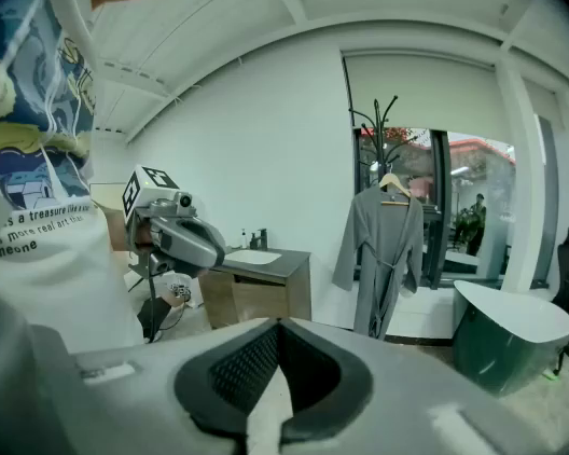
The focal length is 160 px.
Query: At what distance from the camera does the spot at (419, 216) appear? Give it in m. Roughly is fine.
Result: ~0.72 meters
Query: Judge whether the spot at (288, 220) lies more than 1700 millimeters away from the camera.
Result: No
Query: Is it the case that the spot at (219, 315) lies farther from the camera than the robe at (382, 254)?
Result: Yes
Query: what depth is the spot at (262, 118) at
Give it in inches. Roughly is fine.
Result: ~50 inches
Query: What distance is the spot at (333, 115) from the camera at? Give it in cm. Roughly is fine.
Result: ~106 centimeters
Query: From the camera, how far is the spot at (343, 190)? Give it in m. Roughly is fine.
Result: ~1.10 meters
